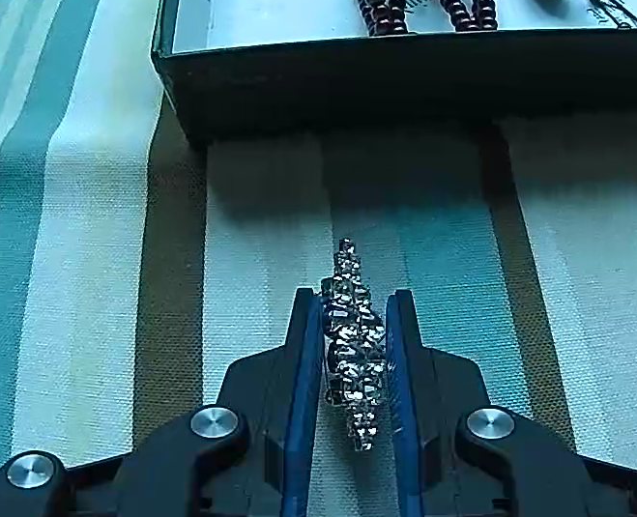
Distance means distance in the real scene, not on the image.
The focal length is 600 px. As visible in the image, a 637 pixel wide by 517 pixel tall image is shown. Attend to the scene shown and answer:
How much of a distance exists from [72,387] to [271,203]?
7.1 centimetres

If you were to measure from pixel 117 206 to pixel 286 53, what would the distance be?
0.212 ft

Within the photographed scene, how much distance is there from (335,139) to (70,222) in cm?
7.9

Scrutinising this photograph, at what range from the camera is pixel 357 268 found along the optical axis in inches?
5.44

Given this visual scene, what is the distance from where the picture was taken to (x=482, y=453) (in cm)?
7.7

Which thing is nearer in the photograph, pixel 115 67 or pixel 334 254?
pixel 334 254

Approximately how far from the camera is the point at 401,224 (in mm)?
151

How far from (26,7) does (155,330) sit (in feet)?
0.498

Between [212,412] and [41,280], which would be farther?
[41,280]

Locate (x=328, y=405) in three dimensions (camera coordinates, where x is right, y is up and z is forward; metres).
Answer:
(0.002, -0.033, 0.132)

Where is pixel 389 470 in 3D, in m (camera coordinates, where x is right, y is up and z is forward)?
(0.015, -0.047, 0.125)

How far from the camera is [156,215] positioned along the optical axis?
6.18 inches

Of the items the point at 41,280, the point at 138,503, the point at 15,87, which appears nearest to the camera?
the point at 138,503

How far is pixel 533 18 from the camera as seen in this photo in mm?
180

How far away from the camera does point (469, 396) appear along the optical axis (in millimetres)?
90

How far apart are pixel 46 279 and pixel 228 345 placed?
55 millimetres

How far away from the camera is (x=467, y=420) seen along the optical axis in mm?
82

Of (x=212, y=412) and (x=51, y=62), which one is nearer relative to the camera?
(x=212, y=412)

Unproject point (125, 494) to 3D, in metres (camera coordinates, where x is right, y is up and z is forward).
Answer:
(-0.024, -0.030, 0.069)

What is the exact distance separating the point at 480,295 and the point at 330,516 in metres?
0.063

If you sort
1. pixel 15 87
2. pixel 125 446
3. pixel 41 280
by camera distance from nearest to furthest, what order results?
1. pixel 125 446
2. pixel 41 280
3. pixel 15 87

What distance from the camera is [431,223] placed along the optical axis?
0.151 meters

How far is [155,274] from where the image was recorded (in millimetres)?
150
